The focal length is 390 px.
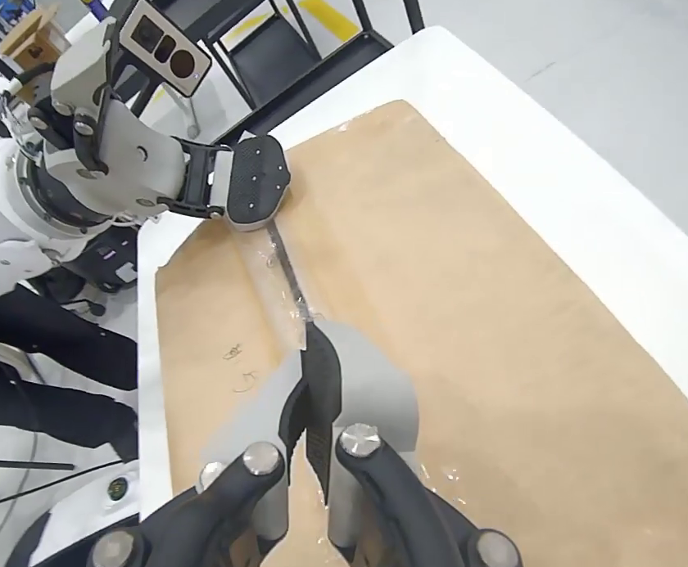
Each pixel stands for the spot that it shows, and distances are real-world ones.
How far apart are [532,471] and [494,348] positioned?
0.166 ft

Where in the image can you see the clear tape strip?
(279,280)

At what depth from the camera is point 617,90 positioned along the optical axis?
4.107 ft

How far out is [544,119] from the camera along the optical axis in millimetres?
456

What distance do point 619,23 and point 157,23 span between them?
1651mm

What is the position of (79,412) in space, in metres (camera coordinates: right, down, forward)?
(-0.758, 0.373, 1.019)

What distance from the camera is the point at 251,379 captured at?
0.209 m

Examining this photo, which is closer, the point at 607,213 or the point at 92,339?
the point at 607,213

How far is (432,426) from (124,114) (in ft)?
0.776

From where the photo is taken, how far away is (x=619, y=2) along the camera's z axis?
142.5 cm

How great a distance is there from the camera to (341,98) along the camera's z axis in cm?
64.0

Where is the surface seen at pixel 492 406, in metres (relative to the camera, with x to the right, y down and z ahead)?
(0.058, 0.052, 0.158)

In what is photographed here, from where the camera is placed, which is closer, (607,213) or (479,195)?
(479,195)

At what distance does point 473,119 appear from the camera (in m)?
0.501

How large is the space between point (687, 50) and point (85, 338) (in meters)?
1.962

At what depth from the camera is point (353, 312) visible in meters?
0.200

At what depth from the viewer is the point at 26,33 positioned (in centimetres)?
159.0

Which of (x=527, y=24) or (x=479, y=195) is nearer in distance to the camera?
(x=479, y=195)
